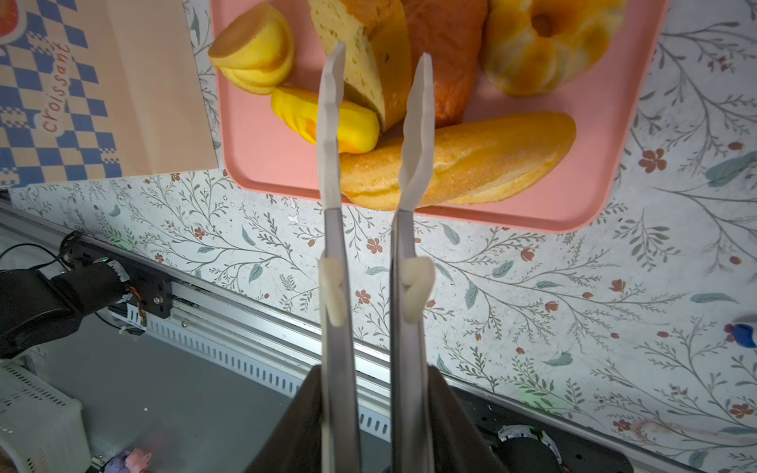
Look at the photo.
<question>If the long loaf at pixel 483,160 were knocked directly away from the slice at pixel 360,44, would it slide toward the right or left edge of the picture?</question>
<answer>right</answer>
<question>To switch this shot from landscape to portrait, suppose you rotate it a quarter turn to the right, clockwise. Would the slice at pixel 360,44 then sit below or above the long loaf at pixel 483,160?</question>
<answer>above</answer>
